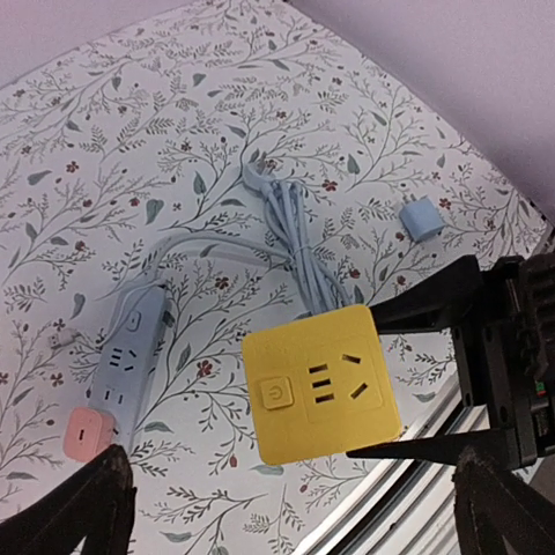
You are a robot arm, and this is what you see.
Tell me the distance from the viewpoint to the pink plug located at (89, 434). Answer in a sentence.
From the lens, the pink plug located at (89, 434) is about 9.9in away.
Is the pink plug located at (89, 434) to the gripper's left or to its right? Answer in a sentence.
The side of the gripper that the pink plug located at (89, 434) is on is the left.
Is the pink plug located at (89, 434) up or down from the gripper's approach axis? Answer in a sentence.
In the gripper's own frame, pointing straight at the pink plug located at (89, 434) requires the gripper to move down.
